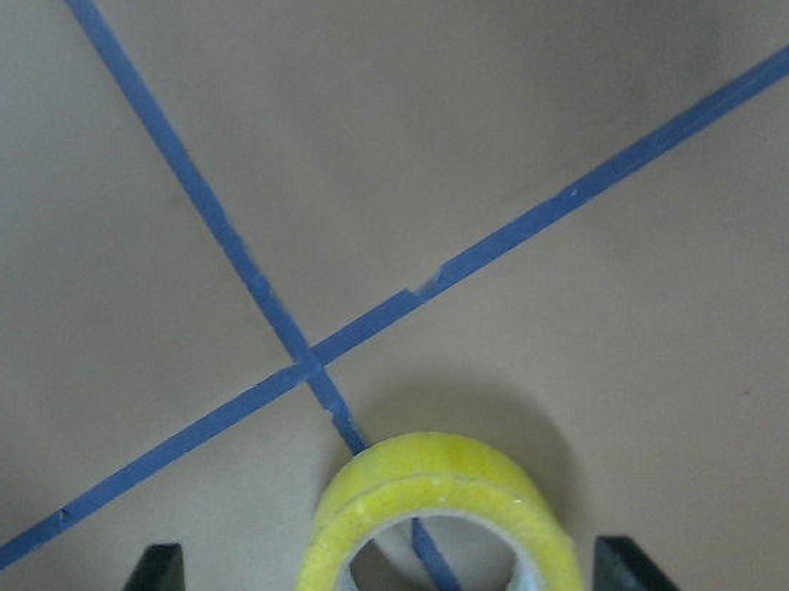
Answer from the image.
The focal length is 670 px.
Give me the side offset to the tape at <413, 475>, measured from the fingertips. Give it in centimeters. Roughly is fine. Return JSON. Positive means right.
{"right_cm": 2}
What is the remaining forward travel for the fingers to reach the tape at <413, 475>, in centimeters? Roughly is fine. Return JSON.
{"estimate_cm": 10}
